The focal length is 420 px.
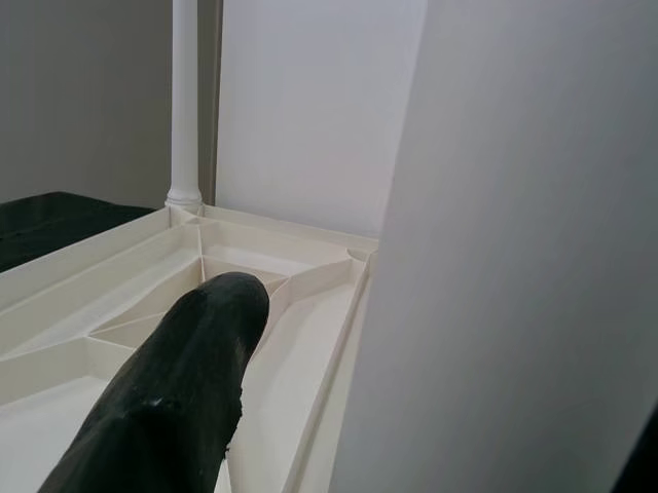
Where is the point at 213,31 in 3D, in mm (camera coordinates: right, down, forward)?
(-162, -295, 581)

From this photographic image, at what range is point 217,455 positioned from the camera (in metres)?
0.068

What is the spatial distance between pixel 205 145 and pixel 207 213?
0.330 ft

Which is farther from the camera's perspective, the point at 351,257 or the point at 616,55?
the point at 351,257

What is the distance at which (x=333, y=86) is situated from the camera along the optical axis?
1.847 ft

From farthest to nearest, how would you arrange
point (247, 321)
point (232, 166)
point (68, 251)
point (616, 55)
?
1. point (232, 166)
2. point (68, 251)
3. point (247, 321)
4. point (616, 55)

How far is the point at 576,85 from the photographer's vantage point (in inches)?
2.48

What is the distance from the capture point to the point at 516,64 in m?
0.068

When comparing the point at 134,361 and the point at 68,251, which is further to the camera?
the point at 68,251

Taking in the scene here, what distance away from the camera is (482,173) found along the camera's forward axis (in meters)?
0.068

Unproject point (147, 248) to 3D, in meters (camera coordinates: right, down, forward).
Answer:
(-0.210, 0.008, 0.479)

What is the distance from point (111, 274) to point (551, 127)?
43.7cm

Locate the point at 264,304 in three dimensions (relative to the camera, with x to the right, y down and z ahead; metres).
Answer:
(-0.015, 0.015, 0.099)

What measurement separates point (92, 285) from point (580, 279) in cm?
41.9

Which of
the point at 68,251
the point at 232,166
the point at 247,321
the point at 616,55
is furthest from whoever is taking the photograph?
the point at 232,166

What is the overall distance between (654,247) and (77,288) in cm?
42.3

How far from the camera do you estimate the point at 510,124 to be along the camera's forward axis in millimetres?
66

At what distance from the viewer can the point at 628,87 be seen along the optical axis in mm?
60

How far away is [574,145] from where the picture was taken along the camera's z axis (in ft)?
0.200

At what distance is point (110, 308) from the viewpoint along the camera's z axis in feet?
1.208

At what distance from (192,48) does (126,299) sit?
356 mm

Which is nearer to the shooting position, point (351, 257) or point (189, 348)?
point (189, 348)

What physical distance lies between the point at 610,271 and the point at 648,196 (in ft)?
0.041
